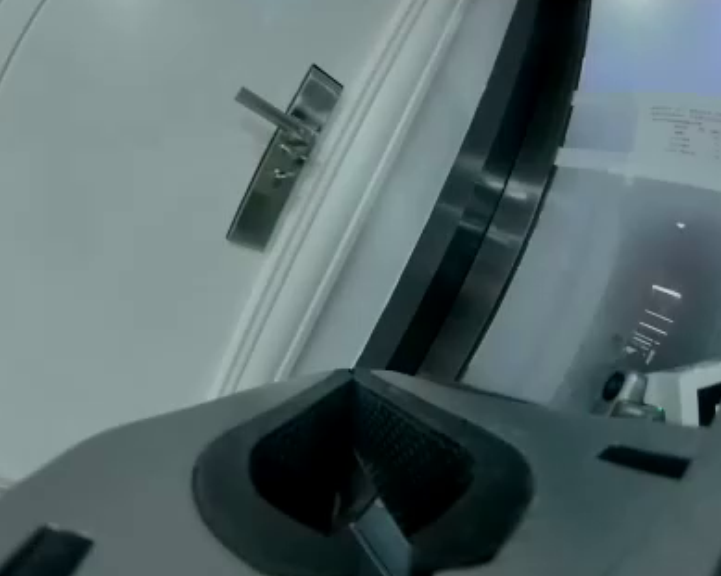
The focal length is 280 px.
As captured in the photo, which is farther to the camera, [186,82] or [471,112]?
[471,112]

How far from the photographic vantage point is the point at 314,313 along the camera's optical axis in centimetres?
50.8

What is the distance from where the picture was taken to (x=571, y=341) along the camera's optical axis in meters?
0.492

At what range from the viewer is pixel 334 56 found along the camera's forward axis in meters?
0.390

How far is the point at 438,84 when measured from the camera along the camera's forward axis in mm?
480

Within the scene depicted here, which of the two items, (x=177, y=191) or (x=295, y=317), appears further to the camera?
(x=295, y=317)

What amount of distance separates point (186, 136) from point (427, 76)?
1.494 feet

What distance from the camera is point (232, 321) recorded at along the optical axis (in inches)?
19.07

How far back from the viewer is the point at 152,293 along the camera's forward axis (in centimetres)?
39.2

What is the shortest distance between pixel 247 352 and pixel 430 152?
1.785 ft

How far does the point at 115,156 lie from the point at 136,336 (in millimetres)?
295

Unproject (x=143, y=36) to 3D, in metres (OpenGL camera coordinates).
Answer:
(-0.310, 0.346, -0.230)

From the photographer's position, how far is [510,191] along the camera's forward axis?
0.599 metres

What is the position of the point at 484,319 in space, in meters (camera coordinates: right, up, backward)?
(0.270, -0.074, -0.595)

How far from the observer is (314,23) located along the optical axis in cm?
34.5

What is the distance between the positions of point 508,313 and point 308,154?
20.35 inches

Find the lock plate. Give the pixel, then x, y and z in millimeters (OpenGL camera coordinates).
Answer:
(282,160), at (-128, 208, -414)

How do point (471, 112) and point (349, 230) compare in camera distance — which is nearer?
point (349, 230)
